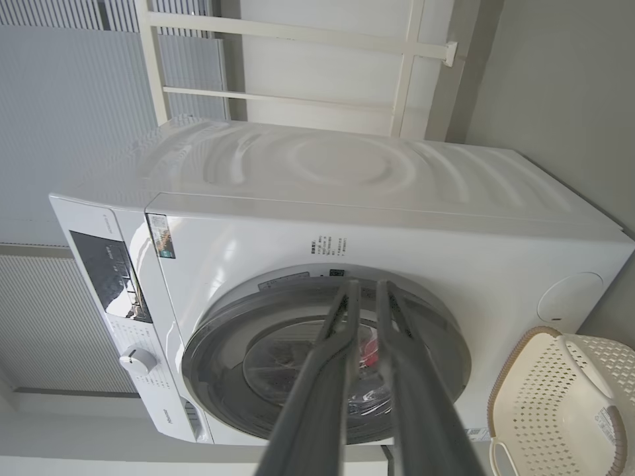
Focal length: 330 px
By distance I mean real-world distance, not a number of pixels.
The direct distance between the spot at x=331, y=32 and the spot at x=396, y=41 works out to 0.196 m.
Of the two, the spot at x=396, y=41 and the spot at x=538, y=25, the farther is the spot at x=396, y=41.
From the camera, the spot at x=470, y=117 is more distant than the spot at x=157, y=349 by 0.403 m.
The vector from the spot at x=236, y=147 to the spot at x=538, y=25 has a length of 0.709 m.
The photo places the spot at x=331, y=32 at a depth of 0.937 m.
The spot at x=157, y=349 and the spot at x=248, y=238 sit about 0.286 m from each other.
The camera sees the spot at x=236, y=147 at a depth of 0.591 m.
